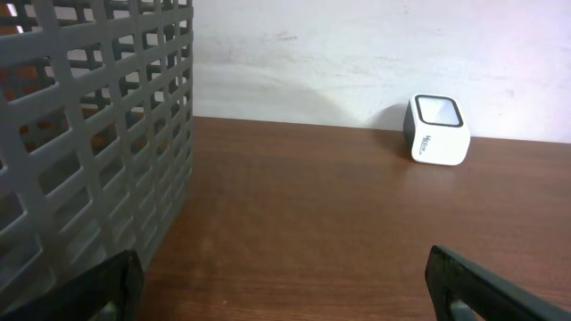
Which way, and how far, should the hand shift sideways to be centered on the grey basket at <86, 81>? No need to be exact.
Relative to the jaws, the side-to-side position of the grey basket at <86, 81> is 10 cm to the left.
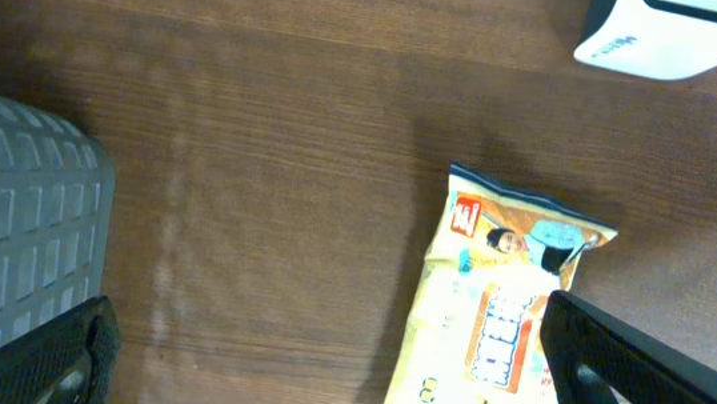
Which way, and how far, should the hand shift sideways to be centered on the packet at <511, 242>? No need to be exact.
Relative to the jaws, the side-to-side position of the packet at <511, 242> is 13 cm to the right.
